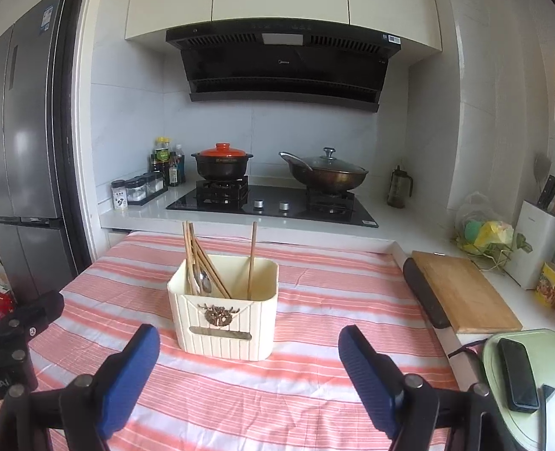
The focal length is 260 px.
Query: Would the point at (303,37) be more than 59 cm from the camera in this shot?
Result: Yes.
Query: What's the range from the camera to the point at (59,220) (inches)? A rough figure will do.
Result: 30 in.
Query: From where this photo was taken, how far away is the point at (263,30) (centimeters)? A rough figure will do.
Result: 77 cm.
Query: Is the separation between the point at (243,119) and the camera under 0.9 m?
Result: No.
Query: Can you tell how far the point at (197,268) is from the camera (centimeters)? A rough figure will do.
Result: 43 cm.
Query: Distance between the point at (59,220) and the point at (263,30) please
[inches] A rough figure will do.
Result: 42 in.
